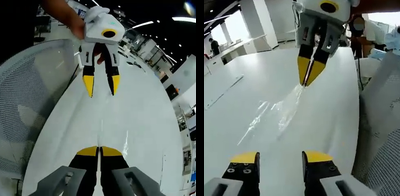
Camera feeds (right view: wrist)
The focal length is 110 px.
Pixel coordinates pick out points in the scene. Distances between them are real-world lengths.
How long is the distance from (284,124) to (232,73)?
2.194 feet

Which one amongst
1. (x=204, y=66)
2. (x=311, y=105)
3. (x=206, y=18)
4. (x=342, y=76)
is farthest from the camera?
(x=206, y=18)

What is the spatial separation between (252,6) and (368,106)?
4.378 meters

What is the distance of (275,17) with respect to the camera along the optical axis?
142.64 inches

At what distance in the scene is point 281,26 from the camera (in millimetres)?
3874

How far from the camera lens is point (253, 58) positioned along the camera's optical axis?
88.0 cm

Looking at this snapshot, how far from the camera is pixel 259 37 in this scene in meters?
3.159

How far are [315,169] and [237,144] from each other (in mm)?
250

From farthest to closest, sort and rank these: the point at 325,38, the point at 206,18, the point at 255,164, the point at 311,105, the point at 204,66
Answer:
the point at 206,18, the point at 204,66, the point at 311,105, the point at 325,38, the point at 255,164

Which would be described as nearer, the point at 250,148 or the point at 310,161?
the point at 310,161

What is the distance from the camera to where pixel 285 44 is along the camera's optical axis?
407.9cm

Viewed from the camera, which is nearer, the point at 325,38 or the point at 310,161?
the point at 310,161

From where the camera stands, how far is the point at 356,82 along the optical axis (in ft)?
1.238

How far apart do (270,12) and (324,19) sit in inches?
192.22

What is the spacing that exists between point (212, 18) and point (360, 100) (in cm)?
649.6

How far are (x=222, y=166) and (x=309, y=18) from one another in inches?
14.81

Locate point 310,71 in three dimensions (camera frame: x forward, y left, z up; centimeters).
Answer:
(19.8, -1.6, 4.7)

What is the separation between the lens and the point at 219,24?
367.0 cm

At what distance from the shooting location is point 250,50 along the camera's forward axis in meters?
2.998

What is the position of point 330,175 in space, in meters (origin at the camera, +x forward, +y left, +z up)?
(0.069, -0.025, -0.057)

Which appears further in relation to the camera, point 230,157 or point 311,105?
point 311,105

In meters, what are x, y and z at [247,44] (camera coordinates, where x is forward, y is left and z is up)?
(2.849, 1.583, 1.677)

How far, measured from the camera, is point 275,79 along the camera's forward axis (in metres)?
0.484
